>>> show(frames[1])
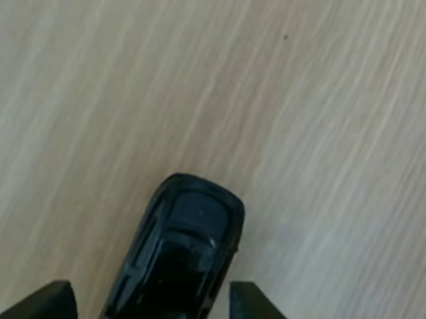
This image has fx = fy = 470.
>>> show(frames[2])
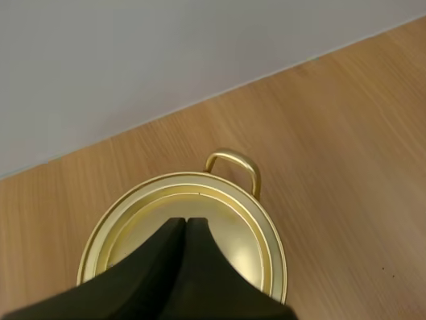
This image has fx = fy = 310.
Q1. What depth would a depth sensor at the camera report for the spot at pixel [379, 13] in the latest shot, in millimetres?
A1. About 376 millimeters.

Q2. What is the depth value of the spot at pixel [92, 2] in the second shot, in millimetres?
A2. I'd say 241 millimeters.

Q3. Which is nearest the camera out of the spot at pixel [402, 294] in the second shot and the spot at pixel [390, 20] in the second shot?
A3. The spot at pixel [402, 294] in the second shot sits closer.

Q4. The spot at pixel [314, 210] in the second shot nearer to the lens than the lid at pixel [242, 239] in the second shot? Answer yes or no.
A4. No.

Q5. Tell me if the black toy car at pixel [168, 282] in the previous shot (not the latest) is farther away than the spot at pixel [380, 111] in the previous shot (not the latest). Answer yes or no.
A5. No.

